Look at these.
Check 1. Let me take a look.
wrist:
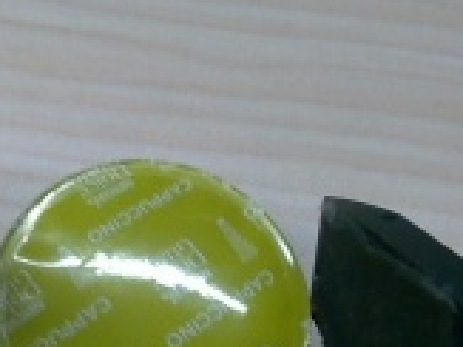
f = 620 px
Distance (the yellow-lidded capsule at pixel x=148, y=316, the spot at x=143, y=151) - 8 centimeters
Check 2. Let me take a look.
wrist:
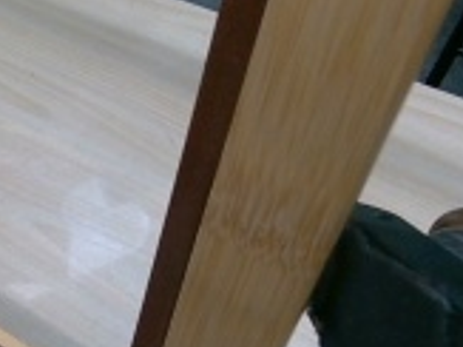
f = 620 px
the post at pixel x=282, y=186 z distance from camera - 7 centimeters
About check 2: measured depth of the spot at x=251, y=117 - 8 centimeters
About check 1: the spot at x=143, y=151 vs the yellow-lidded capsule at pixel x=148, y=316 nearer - The yellow-lidded capsule at pixel x=148, y=316
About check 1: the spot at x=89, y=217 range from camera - 9 centimeters
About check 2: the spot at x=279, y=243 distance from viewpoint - 8 centimeters
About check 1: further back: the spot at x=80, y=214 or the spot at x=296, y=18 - The spot at x=296, y=18
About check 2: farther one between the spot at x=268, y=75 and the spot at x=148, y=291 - The spot at x=148, y=291
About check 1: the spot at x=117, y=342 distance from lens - 8 centimeters
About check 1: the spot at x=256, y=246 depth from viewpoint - 9 centimeters
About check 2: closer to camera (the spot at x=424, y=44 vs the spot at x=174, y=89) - The spot at x=424, y=44
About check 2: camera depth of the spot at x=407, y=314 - 8 centimeters
